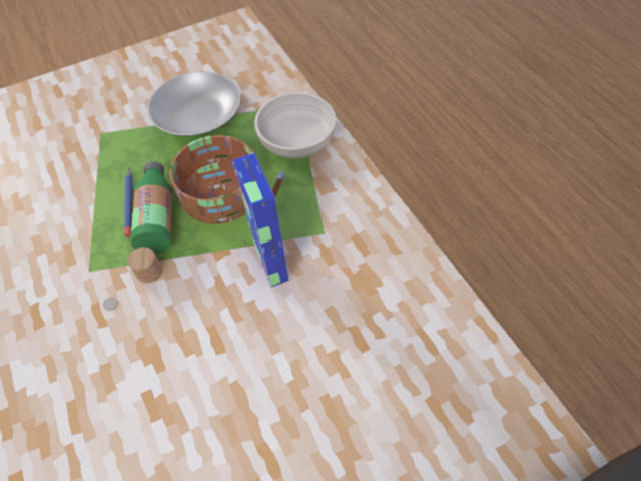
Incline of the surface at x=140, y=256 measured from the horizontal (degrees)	0
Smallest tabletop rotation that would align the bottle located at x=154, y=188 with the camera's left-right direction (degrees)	82
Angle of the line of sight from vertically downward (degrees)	34
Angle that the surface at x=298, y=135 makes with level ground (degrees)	0
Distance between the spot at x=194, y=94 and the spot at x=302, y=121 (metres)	0.212
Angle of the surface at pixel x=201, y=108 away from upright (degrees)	90
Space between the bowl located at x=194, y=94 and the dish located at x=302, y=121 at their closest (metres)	0.041
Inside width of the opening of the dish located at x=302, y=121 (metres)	0.124
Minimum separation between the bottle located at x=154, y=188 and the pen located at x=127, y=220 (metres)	0.015
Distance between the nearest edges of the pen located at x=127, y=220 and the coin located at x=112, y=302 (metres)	0.099
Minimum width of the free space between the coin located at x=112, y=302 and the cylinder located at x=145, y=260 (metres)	0.039
